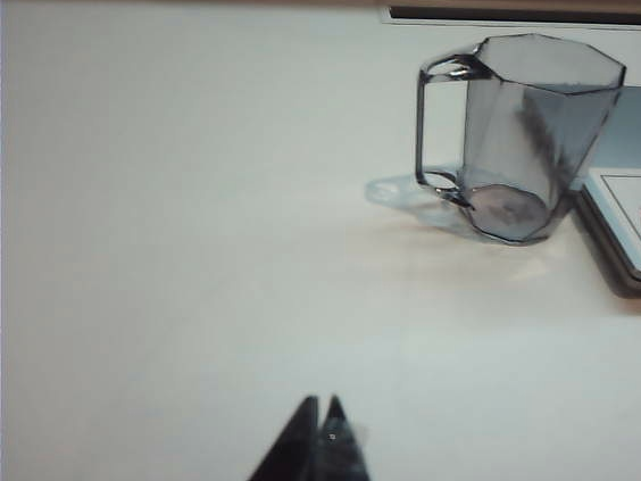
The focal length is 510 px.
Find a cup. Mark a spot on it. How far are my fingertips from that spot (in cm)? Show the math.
Where the fingertips would meet: pixel (322, 416), depth ≈ 9.5 cm
Cup: pixel (523, 139), depth ≈ 26.6 cm
Forward = object depth - fingertip depth = 26.6 - 9.5 = 17.1 cm
Right of the fingertips ≈ 8.6 cm
Down from the fingertips ≈ -7.4 cm
Distance = √(forward² + right² + down²) = √(17.1² + 8.6² + (-7.4)²) = 20.5 cm
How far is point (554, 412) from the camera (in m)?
0.227
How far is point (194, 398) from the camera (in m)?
0.225
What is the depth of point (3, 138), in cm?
37.6
